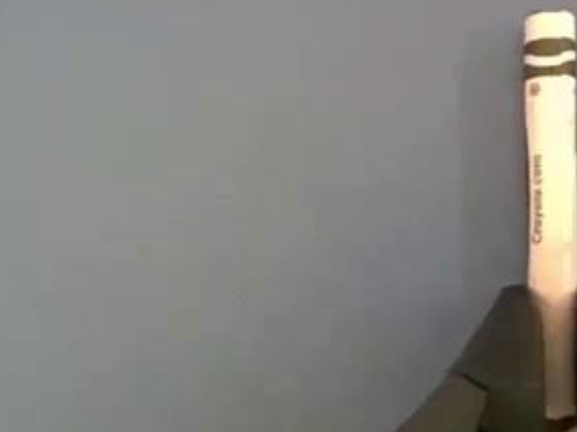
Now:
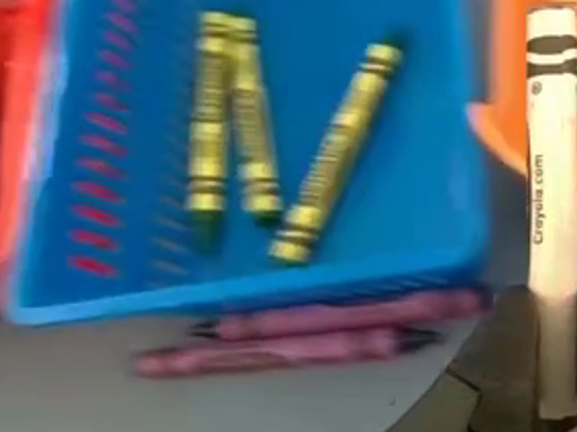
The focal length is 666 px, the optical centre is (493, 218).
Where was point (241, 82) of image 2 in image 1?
out of view
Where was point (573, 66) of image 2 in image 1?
moved
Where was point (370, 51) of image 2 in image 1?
out of view
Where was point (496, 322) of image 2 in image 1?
on the gripper
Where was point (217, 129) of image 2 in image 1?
out of view
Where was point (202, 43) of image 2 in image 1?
out of view
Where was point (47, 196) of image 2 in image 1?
out of view
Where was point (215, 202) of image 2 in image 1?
out of view
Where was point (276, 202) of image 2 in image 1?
out of view
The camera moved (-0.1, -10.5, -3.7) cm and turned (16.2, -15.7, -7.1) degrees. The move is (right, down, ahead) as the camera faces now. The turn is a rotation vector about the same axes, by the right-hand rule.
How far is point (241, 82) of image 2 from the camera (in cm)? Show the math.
Same point in image 1: out of view, so can't triangulate
Depth: about 22.1 cm
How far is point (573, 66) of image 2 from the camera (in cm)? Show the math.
Same point in image 1: it moved, so can't triangulate
Depth: about 10.8 cm
